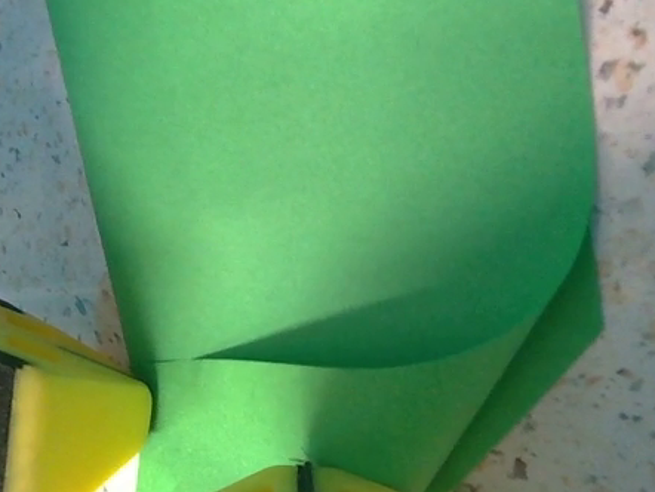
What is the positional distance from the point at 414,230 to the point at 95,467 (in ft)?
0.245

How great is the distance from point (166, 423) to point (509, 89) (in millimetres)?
94

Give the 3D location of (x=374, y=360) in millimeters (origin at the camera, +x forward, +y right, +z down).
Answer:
(95, 8, 19)

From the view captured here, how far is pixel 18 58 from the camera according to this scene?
0.479 feet

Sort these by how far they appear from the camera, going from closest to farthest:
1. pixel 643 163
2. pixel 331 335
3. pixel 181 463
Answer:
pixel 643 163 < pixel 331 335 < pixel 181 463

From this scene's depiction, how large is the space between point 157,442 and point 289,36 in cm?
8.8

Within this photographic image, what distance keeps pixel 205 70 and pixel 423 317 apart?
2.41 inches

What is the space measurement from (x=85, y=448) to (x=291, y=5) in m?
0.087

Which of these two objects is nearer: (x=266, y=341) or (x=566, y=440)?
(x=566, y=440)

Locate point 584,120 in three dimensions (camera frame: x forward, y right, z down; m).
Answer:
(0.079, 0.034, -0.016)

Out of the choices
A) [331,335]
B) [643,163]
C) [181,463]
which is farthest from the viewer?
[181,463]

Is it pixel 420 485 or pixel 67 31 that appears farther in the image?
pixel 67 31

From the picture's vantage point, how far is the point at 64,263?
14.0 centimetres

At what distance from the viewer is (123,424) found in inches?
4.47

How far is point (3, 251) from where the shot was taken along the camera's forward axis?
15.5cm

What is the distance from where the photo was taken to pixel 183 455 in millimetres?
120

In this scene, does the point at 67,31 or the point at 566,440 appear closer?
the point at 566,440

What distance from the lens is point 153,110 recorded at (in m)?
0.118

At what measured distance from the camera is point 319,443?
0.324ft

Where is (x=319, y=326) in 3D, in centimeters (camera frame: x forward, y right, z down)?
(10.1, -0.2, 1.4)

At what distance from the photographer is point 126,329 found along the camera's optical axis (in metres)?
0.127

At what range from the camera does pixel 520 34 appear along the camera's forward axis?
82 mm

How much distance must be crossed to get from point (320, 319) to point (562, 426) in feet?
0.135
